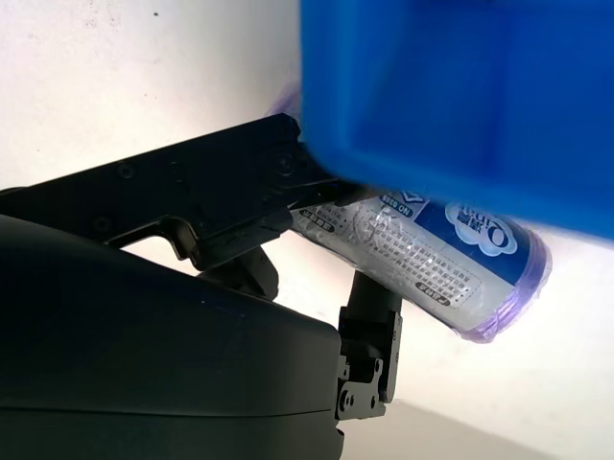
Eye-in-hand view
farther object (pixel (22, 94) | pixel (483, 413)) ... pixel (483, 413)
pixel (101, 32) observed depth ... 6.5 inches
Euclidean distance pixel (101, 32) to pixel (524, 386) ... 14.5 inches
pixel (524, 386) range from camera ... 12.0 inches
